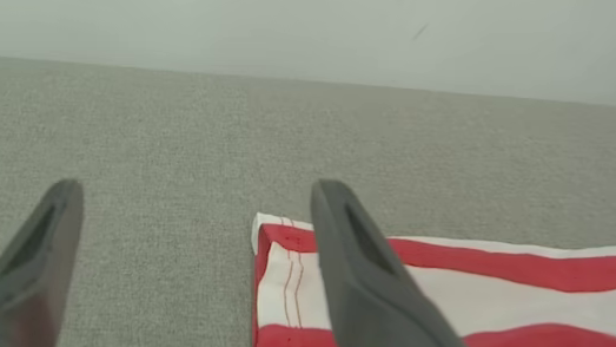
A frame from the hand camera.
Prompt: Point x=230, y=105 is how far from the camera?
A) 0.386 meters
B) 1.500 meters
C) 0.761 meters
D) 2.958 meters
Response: A

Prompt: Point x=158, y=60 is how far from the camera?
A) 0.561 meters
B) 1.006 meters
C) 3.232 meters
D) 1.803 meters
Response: A

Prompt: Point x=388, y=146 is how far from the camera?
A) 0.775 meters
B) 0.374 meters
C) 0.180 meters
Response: B

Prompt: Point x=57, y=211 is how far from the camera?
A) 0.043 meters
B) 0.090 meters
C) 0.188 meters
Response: B

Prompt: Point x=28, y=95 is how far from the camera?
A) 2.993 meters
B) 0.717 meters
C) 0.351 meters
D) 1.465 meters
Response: C

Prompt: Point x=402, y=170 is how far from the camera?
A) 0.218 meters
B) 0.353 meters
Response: B

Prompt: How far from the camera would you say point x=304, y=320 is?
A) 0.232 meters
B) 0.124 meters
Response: A

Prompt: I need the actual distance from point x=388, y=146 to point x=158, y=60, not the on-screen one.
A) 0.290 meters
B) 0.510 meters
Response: A

